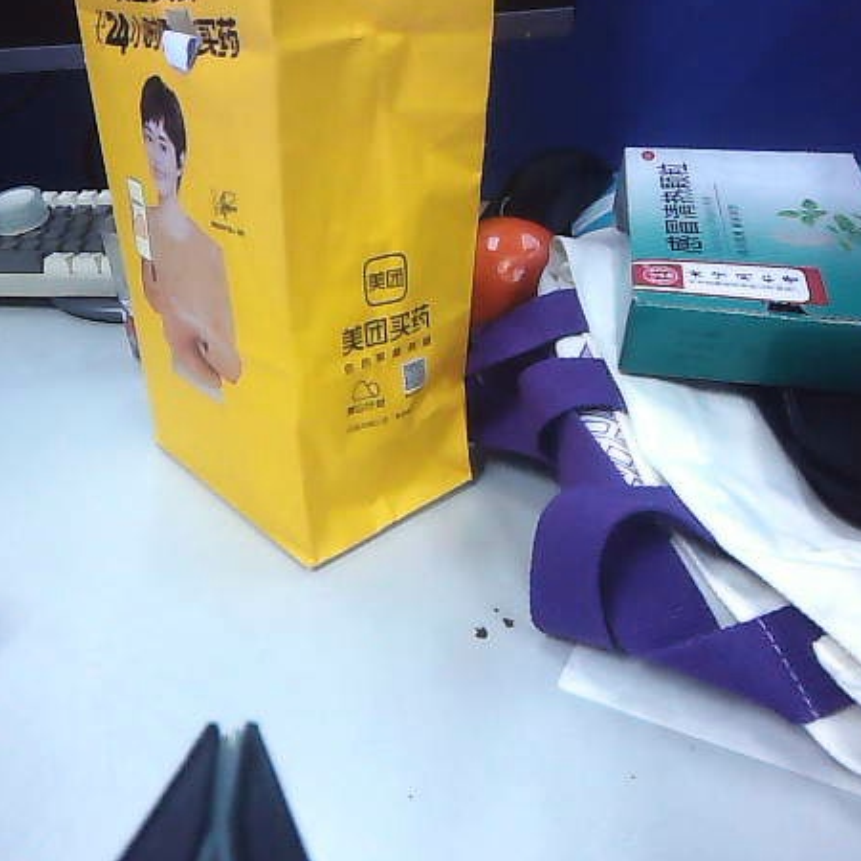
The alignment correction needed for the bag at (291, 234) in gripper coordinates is 0.003 m left and 0.028 m down.
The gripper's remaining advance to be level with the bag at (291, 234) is 0.229 m.
